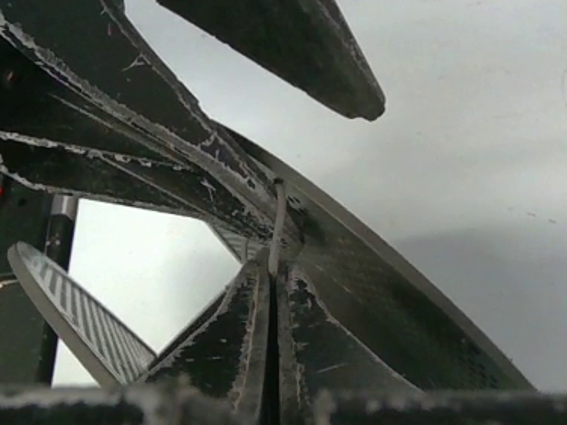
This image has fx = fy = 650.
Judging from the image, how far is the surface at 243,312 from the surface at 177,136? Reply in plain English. Approximately 4.9 centimetres.
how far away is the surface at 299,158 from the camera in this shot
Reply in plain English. Approximately 39.7 centimetres.
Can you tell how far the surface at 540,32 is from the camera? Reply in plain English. I'd say 40.5 centimetres.
